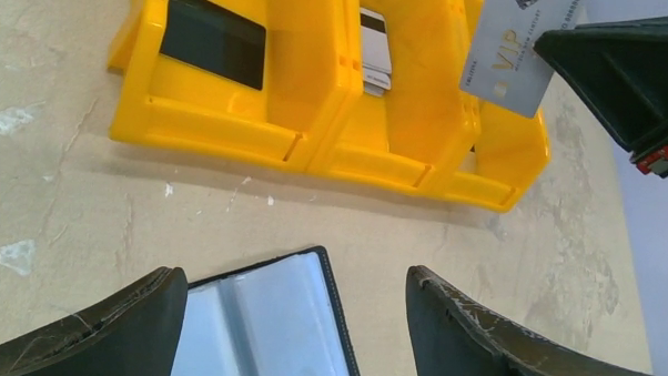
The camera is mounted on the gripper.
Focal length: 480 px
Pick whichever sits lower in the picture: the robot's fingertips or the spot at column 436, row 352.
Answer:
the spot at column 436, row 352
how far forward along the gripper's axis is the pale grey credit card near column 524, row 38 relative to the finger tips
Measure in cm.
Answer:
17.4 cm
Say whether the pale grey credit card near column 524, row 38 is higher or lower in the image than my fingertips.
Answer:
higher
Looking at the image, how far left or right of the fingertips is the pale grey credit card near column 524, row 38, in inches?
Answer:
5.0 in to the right
